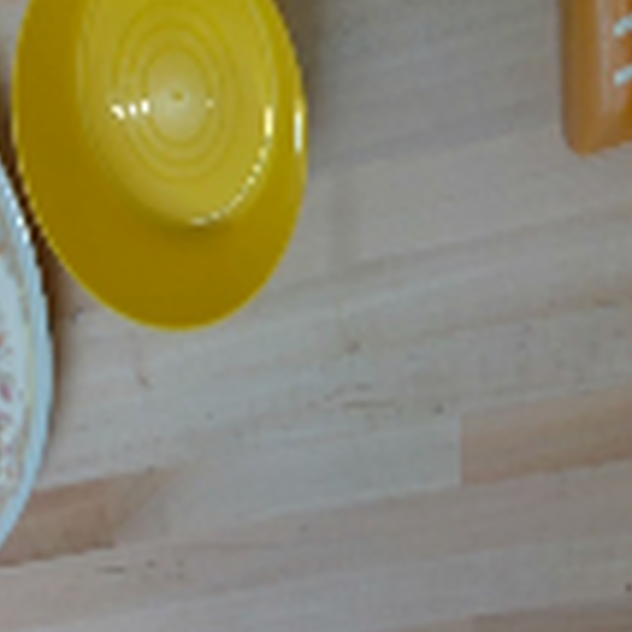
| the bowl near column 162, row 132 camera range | 33.5 centimeters |
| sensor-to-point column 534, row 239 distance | 36.4 centimeters |
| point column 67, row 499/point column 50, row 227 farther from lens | point column 67, row 499 |
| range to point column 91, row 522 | 41.2 centimeters |
